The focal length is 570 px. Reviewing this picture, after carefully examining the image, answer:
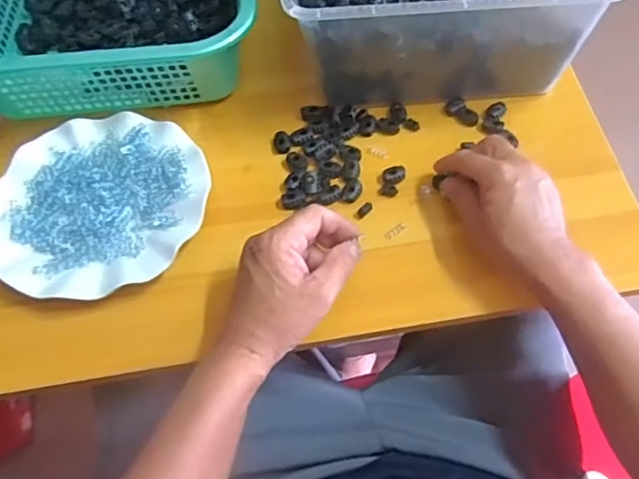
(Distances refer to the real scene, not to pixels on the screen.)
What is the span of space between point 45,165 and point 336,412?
341 millimetres

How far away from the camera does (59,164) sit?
55.3 cm

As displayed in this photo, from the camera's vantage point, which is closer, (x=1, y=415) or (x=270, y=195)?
(x=270, y=195)

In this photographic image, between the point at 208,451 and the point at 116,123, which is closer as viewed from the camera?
the point at 208,451

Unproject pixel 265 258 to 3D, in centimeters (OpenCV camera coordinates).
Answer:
(-3.7, 1.3, 42.5)

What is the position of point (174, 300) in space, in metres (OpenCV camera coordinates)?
(-0.119, 0.050, 0.508)

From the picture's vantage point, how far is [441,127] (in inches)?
22.25

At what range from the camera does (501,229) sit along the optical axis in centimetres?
43.2

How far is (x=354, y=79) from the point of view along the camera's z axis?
563 mm

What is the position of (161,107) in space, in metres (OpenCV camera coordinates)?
(-0.157, -0.134, 0.596)

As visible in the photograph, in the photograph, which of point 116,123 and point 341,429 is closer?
point 341,429

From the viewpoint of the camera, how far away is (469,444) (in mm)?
468

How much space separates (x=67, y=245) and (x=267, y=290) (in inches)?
7.85

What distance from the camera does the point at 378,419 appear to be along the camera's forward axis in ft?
1.626

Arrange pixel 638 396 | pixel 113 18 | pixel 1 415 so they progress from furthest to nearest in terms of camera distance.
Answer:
pixel 1 415
pixel 113 18
pixel 638 396

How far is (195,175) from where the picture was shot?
53.4 cm

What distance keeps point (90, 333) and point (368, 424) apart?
23.9 centimetres

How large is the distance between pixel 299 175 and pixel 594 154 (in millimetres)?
296

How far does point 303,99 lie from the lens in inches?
22.95

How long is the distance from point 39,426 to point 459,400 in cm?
72.2

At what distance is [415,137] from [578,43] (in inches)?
7.09

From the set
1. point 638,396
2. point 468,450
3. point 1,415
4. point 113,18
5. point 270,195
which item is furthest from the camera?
point 1,415

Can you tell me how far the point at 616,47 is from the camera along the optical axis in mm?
1470
